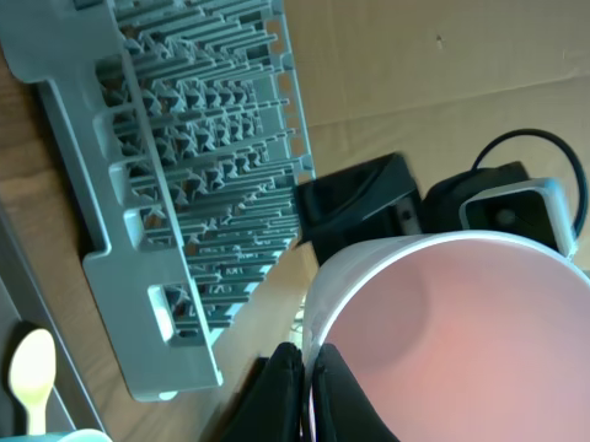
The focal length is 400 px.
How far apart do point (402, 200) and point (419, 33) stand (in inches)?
26.03

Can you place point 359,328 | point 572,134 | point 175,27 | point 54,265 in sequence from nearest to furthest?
1. point 359,328
2. point 54,265
3. point 175,27
4. point 572,134

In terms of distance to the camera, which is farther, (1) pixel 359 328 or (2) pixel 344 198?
(2) pixel 344 198

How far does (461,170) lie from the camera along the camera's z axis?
81.5 centimetres

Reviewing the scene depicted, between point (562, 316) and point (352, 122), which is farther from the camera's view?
point (352, 122)

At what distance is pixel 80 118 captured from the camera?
0.318 m

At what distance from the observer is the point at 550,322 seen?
0.368ft

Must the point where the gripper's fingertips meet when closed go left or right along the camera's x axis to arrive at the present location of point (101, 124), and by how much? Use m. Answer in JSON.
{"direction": "left", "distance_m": 0.156}

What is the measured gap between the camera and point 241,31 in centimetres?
61.1

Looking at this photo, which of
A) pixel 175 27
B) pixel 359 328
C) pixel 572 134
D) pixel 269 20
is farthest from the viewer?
pixel 572 134

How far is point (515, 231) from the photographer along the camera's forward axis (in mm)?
191

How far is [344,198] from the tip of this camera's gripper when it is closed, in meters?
0.103

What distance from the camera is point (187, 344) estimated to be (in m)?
0.369

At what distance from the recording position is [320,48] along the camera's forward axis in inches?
31.40

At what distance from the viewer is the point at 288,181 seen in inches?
28.54

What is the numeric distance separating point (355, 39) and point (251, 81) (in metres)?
0.233

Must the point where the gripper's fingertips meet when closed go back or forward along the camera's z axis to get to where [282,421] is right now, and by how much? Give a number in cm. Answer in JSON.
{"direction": "back", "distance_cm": 3.6}

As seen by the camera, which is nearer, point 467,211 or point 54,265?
point 467,211

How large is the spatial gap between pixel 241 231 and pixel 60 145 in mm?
298

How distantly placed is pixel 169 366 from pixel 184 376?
0.059 ft

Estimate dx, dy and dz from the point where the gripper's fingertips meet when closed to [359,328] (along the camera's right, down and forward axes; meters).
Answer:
(0.022, 0.003, 0.043)

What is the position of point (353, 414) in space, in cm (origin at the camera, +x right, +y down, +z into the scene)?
(0.9, 2.9, 6.0)

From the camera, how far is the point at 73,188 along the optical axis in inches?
14.13

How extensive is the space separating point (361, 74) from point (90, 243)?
619 millimetres

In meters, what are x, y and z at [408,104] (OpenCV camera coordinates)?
(0.228, -0.232, 0.794)

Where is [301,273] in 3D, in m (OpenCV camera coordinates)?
(0.017, 0.127, 0.977)

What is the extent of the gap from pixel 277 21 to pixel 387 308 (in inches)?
27.01
